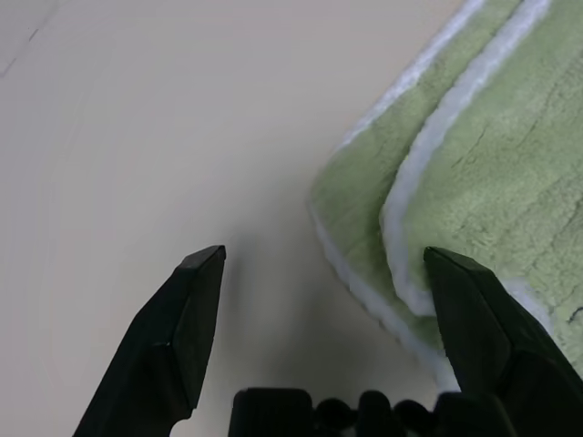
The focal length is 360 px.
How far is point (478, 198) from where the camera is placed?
0.475ft

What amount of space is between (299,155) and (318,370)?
10.3 centimetres

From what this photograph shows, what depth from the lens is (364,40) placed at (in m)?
0.184

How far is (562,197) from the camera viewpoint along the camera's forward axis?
0.449ft

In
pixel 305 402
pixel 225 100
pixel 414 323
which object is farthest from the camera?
pixel 225 100

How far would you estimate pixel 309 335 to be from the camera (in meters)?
0.164

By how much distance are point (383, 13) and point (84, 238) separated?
21.1 cm

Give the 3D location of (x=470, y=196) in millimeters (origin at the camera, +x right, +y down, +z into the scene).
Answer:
(72, -10, 145)

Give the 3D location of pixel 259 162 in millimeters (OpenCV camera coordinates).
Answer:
(-17, -31, 188)

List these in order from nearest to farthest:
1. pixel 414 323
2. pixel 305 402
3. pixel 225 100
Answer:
pixel 305 402, pixel 414 323, pixel 225 100

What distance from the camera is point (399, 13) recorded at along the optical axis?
18.0cm

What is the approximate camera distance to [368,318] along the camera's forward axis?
0.158 meters

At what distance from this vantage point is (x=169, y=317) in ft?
0.263

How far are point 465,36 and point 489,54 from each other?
0.054ft

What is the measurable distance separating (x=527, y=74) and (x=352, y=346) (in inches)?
5.35

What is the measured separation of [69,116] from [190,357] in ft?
0.738

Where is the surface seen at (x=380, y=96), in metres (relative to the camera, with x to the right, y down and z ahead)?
(0.043, -0.061, 0.175)

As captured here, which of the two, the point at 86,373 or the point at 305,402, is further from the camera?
the point at 86,373

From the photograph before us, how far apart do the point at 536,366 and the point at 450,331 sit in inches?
1.25

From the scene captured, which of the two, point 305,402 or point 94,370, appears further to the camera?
point 94,370

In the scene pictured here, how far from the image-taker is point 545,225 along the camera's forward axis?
0.452 feet

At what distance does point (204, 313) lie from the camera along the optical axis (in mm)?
99
